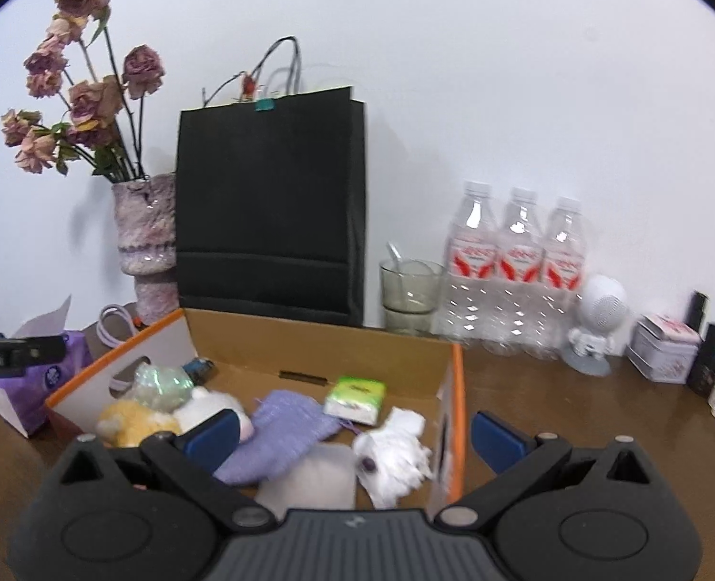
Operator: Which is closer to where the photo was taken from, the green tissue pack or the spot at (399, 398)?
Robot: The green tissue pack
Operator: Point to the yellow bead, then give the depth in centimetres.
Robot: This image doesn't seem to have a yellow bead in it.
Operator: Find a shiny greenish pouch and give the pixel.
Robot: (162, 381)
Operator: Work out how far the orange-edged cardboard box at pixel (322, 341) is from the camera's viewpoint. A rough figure will do.
Robot: 38 centimetres
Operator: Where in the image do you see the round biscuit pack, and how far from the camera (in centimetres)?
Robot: I can't tell, because I don't see any round biscuit pack.
Operator: Say the depth of the spot at (558, 170). A rough figure will do.
Robot: 42 centimetres
Operator: So how far away from us is the spot at (607, 103) in this picture? A rough figure will do.
Robot: 37 centimetres
